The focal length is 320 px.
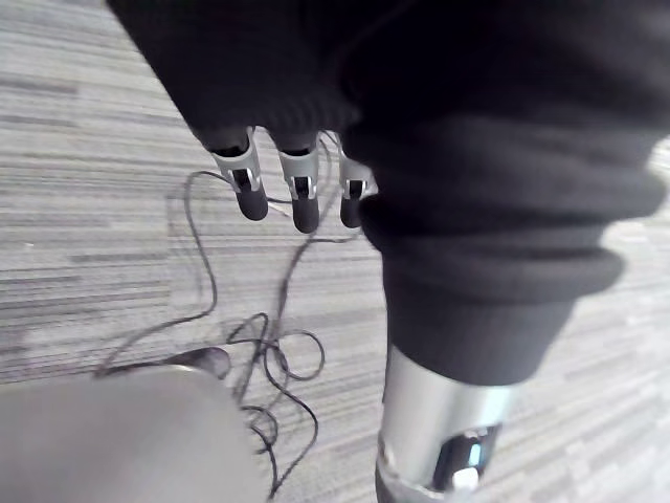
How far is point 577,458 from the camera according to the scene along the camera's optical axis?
94.2 centimetres

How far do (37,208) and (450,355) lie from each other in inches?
29.20

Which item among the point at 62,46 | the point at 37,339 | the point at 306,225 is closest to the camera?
the point at 306,225

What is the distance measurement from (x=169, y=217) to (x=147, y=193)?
0.061 meters

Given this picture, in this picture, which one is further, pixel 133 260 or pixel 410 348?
pixel 133 260

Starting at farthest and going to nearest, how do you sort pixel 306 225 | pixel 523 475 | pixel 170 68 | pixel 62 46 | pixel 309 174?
1. pixel 523 475
2. pixel 62 46
3. pixel 306 225
4. pixel 309 174
5. pixel 170 68

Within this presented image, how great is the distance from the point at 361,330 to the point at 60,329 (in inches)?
21.94

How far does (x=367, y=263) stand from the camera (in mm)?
785

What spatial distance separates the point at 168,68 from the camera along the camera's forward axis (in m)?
0.072

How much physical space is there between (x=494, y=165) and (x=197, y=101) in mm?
71

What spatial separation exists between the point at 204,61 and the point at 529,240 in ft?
0.250

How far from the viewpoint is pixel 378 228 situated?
2.79 inches

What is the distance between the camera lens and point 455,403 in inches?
2.98

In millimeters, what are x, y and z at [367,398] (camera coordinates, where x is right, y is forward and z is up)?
(48, 709, -303)

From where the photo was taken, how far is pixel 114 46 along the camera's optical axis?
0.647 metres

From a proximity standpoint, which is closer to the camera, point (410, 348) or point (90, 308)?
point (410, 348)

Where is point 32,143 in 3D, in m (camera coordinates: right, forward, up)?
(-0.561, 0.557, 0.214)

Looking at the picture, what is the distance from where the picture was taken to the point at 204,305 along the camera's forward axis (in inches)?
23.95

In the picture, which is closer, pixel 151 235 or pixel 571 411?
pixel 151 235

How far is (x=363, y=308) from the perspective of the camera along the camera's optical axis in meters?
0.753

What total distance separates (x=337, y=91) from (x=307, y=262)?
0.653 metres

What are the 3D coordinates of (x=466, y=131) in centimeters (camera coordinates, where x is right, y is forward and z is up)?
(2.1, 5.5, 2.3)

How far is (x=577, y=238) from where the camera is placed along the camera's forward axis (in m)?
0.064
